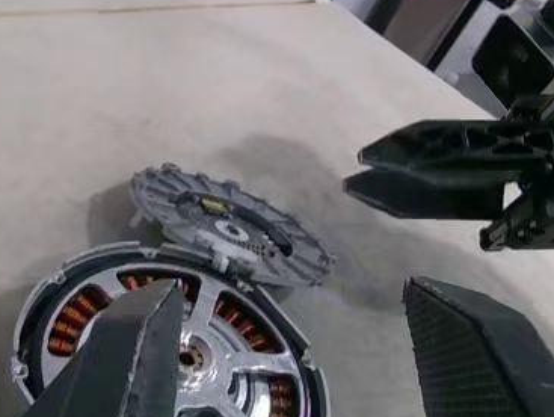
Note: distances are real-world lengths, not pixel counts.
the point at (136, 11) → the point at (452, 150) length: 261 mm.
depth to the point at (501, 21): 279 mm.
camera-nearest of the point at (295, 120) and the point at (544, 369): The point at (544, 369).
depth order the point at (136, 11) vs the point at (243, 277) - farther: The point at (136, 11).
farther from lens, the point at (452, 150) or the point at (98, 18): The point at (98, 18).
